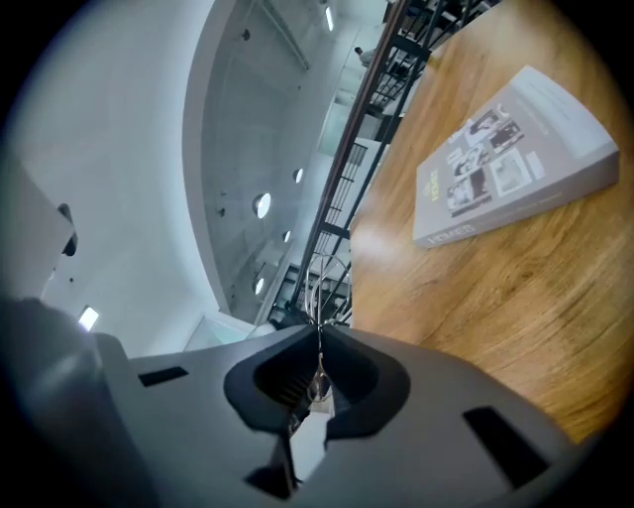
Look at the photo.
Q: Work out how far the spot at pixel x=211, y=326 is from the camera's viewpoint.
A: 86.0 inches
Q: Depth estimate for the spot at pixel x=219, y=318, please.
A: 83.5 inches
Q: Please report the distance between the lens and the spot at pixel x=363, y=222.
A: 25.6 inches
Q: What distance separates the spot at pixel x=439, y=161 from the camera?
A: 7.5 inches
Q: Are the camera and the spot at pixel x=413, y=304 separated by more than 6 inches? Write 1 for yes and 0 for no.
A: 1
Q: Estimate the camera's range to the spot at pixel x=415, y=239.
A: 8.5 inches
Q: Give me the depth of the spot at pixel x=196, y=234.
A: 51.6 inches
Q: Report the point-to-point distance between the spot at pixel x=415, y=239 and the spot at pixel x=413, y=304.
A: 4.2 inches
